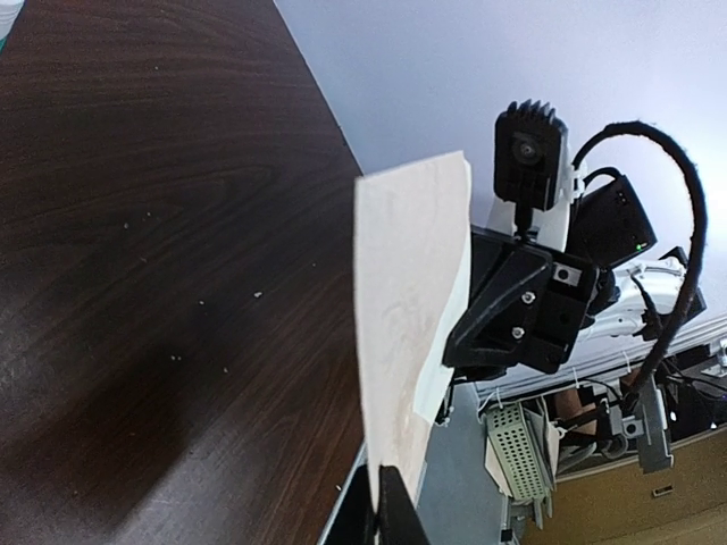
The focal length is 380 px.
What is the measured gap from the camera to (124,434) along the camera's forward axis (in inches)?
6.58

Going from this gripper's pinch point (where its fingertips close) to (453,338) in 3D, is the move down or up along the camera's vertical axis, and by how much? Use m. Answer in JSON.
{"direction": "up", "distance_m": 0.031}

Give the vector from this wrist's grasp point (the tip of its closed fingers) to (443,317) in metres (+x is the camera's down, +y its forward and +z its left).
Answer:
(-0.040, 0.048, -0.025)

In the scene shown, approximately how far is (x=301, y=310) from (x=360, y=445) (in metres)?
0.15

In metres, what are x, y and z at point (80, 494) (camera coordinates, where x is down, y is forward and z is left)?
(0.104, 0.131, 0.145)

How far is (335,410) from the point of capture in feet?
1.14

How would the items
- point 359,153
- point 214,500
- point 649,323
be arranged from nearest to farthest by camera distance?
1. point 214,500
2. point 649,323
3. point 359,153

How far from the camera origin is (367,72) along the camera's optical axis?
0.60 meters

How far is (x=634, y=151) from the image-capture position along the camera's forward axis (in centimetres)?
51.7

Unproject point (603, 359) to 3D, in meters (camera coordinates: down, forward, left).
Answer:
(0.152, 0.669, -0.465)

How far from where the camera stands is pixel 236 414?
0.24 meters

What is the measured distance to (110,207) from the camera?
0.20 meters

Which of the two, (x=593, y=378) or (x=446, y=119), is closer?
(x=446, y=119)

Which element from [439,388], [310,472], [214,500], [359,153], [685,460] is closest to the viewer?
[439,388]

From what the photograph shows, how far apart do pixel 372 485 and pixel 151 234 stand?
0.22 m

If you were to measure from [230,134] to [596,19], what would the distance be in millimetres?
593

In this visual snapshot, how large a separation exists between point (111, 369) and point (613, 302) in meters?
0.40

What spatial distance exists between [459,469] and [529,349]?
1.462 ft

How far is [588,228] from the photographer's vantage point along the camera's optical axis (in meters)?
0.24

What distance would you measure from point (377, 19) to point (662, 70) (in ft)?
1.64

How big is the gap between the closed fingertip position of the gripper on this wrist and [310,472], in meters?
0.22

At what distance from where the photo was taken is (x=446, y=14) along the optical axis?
52.1cm

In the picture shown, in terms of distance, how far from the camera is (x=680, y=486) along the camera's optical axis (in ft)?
5.78

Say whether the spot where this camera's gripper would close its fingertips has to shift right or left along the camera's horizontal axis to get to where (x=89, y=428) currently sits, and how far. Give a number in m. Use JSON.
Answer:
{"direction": "left", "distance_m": 0.147}

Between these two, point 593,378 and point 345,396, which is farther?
point 593,378

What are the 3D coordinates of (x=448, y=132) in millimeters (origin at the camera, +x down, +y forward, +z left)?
(-256, 603, -126)
